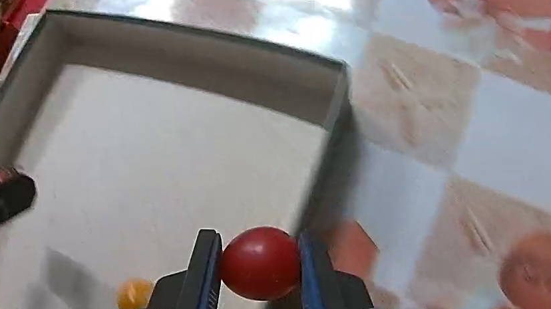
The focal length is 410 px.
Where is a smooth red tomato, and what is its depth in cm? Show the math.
Pixel: (261, 260)
Edge pixels: (260, 226), (260, 300)
Size in the image = 300 − 226 = 74 px
Real size ≈ 2.1 cm
Distance = focal length × real size / size in the image = 410 × 2.1 / 74 = 11.6 cm
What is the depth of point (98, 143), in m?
0.235
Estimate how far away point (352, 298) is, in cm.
8.6
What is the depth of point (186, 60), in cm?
23.7
